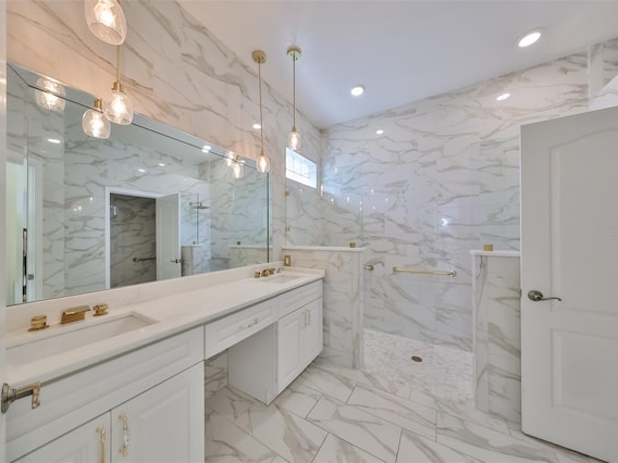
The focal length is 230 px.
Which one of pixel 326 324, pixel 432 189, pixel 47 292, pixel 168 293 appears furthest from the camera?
pixel 432 189

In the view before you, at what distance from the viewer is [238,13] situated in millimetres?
1699

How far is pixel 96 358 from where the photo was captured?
74 centimetres

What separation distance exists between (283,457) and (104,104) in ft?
7.44

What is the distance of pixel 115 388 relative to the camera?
0.80m

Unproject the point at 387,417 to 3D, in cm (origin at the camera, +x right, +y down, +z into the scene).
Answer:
(55, 134, 167)

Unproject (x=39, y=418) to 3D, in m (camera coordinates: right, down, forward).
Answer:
(-0.81, 0.56, 0.64)

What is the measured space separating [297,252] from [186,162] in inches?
55.3

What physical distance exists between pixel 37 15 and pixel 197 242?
142cm

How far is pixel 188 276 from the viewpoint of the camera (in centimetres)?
166

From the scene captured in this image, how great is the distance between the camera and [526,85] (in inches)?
97.3

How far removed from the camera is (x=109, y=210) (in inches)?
50.2

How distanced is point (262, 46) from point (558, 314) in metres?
2.93

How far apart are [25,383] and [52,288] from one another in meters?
0.66

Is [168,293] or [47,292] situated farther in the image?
[168,293]

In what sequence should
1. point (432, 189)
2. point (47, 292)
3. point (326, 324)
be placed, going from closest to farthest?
point (47, 292) → point (326, 324) → point (432, 189)

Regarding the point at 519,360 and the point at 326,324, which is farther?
the point at 326,324

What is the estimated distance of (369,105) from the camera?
3.02m

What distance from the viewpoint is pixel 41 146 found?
1018mm

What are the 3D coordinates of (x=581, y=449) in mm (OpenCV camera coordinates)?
(1597, 1289, 1444)

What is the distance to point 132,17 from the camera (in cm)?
136

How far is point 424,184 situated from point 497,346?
1.87 meters

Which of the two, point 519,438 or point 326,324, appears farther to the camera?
point 326,324
